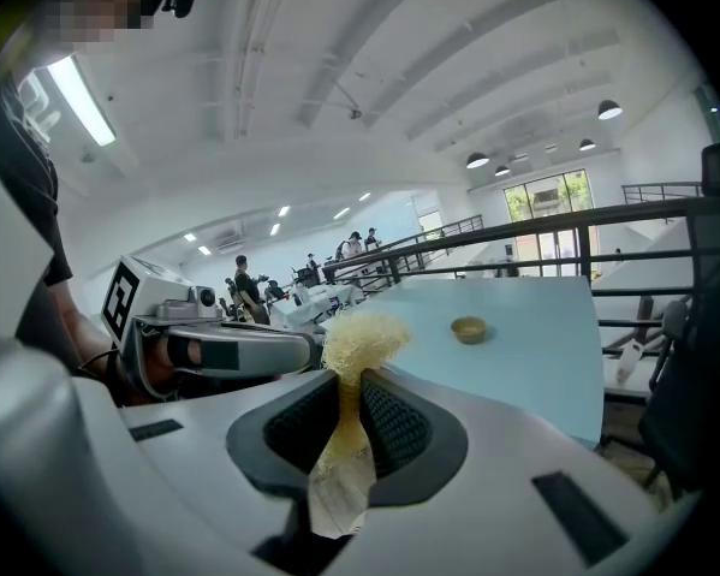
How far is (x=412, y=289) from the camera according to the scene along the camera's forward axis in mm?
1233

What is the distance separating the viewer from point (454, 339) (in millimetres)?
570

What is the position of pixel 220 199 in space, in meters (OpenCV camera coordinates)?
(-1.965, -1.257, 1.976)

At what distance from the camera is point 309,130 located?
2.602m

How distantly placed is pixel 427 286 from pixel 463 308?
17.45 inches

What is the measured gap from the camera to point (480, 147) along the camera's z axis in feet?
14.580

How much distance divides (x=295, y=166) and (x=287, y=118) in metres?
0.866

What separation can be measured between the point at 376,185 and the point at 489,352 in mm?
4106

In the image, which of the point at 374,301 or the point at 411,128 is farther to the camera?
the point at 411,128

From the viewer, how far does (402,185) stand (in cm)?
424.1

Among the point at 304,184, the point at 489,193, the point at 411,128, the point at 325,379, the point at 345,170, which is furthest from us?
the point at 489,193

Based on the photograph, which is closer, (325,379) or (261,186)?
(325,379)

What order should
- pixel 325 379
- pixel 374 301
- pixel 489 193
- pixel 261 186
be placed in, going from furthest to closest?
1. pixel 489 193
2. pixel 261 186
3. pixel 374 301
4. pixel 325 379

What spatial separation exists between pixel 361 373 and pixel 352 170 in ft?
13.284

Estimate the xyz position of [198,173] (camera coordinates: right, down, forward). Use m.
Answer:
(-2.261, -1.611, 1.717)

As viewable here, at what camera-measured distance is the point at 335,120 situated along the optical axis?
266.5 cm

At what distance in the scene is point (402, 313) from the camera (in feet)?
3.026

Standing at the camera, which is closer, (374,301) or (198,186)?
(374,301)

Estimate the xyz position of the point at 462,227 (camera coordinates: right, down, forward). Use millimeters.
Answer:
(3657, -2106, 5807)

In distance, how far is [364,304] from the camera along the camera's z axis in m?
1.247

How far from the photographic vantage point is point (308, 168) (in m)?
2.747

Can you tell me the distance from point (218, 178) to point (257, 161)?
67.9cm

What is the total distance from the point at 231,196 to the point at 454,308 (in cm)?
297.6
